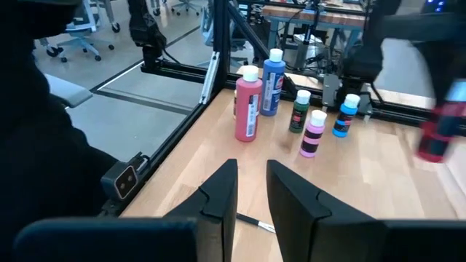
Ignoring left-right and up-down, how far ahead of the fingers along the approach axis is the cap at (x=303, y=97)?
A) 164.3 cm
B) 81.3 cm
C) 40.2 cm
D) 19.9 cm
C
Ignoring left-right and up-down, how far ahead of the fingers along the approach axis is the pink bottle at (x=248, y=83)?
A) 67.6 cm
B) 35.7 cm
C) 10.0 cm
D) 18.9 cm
B
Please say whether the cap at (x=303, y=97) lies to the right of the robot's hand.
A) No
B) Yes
B
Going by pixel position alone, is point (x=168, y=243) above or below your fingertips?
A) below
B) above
A
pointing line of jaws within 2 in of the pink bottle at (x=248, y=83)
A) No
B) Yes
B
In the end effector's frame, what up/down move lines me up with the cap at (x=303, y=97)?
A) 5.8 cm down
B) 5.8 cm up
A
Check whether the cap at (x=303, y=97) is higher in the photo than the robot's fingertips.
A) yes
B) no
A
